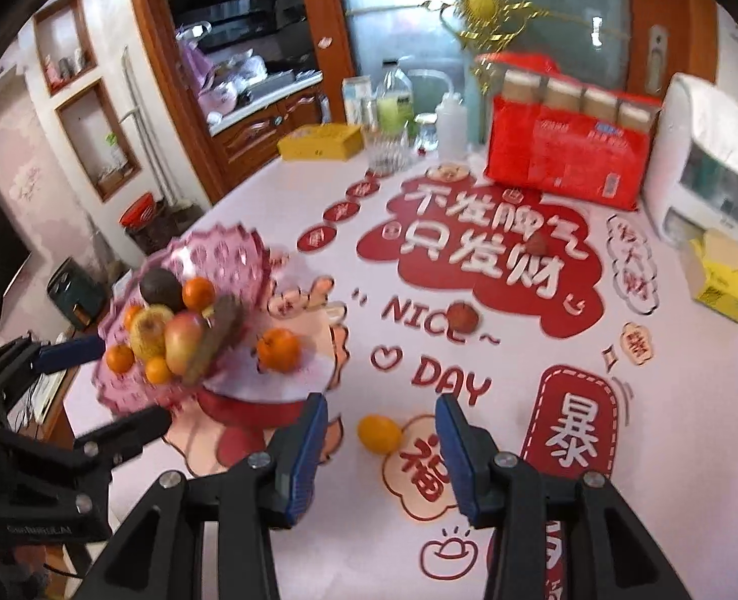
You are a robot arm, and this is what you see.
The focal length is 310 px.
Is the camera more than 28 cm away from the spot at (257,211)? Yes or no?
Yes.

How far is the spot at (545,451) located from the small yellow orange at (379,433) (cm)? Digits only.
14.8

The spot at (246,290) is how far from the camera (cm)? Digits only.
35.1

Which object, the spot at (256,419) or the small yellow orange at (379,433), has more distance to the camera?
spot at (256,419)

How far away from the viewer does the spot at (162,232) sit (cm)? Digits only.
118.6

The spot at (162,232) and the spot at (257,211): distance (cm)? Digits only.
101.7

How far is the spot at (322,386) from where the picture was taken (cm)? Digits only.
29.0

